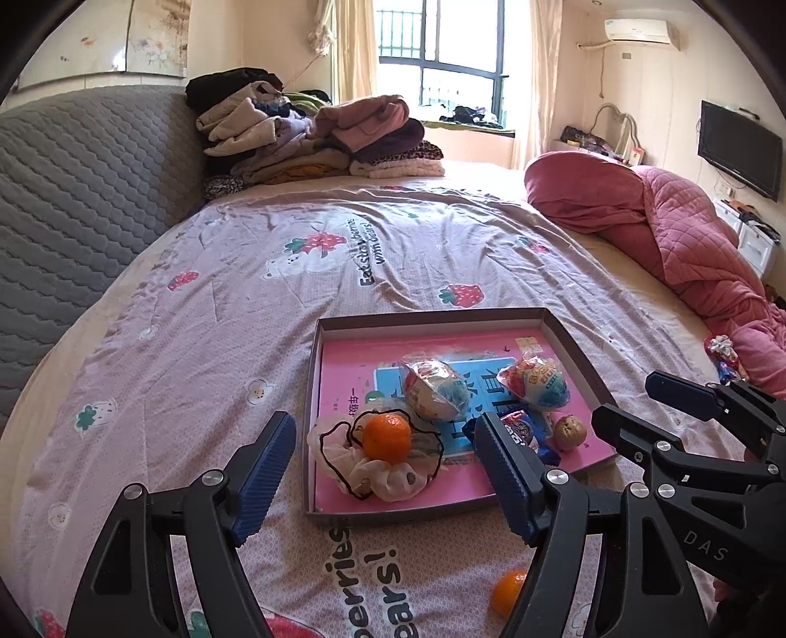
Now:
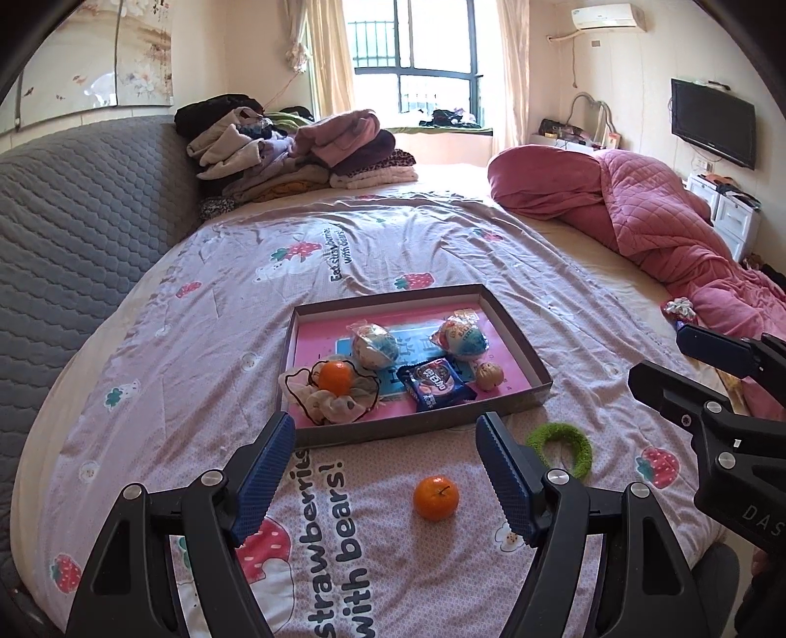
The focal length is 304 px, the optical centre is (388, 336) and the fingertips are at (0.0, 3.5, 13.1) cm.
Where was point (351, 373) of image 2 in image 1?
[409, 430]
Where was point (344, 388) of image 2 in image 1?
[401, 454]
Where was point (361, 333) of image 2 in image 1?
[422, 373]
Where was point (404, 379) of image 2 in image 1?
[472, 435]
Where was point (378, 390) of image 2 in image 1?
[442, 452]
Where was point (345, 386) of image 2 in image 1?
[403, 451]
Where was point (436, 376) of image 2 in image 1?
[516, 435]
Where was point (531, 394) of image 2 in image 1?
[614, 457]
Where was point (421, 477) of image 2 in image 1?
[498, 568]
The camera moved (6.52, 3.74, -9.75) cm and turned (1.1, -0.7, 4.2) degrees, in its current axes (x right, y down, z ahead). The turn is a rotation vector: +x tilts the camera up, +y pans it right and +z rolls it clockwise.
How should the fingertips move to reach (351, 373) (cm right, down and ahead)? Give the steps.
Same point in image 1: (409, 430)
Lens distortion: small
With the camera's turn undone = (409, 430) rotated by (-1.1, 0.7, -4.2) degrees = (420, 435)
Parallax in x = 420 - 351 = 69 px
Pixels from centre = 420 - 388 = 32 px
Depth = (focal length · move right - pixels from centre · move ahead) / parallax = (304 · 6.52 - 32 · (-9.75)) / 69 = (1982.08 - (-312)) / 69 = 2294.08 / 69 = 33.2 cm
Right of the camera = (x - centre x) · depth / focal length = (351 - 388) · 33.2 / 304 = -4.0 cm
Down from the camera = (y - centre y) · depth / focal length = (373 - 336) · 33.2 / 304 = 4.0 cm
From the fingertips = (right, down, depth) - fingertips = (-4.0, 4.0, 33.2) - (0.0, 3.5, 13.1) = (-4.0, 0.5, 20.1) cm
Between the fingers? no
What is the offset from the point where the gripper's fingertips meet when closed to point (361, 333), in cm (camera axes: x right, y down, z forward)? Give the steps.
Same point in image 1: (422, 373)
Lens distortion: small
With the camera's turn undone = (422, 373) rotated by (-1.1, 0.7, -4.2) degrees = (429, 376)
Parallax in x = 429 - 361 = 68 px
Pixels from centre = 429 - 388 = 41 px
Depth = (focal length · move right - pixels from centre · move ahead) / parallax = (304 · 6.52 - 41 · (-9.75)) / 68 = (1982.08 - (-399.75)) / 68 = 2381.83 / 68 = 35.0 cm
Right of the camera = (x - centre x) · depth / focal length = (361 - 388) · 35.0 / 304 = -3.1 cm
Down from the camera = (y - centre y) · depth / focal length = (333 - 336) · 35.0 / 304 = -0.3 cm
From the fingertips = (right, down, depth) - fingertips = (-3.1, -0.3, 35.0) - (0.0, 3.5, 13.1) = (-3.1, -3.8, 21.9) cm
Between the fingers? no
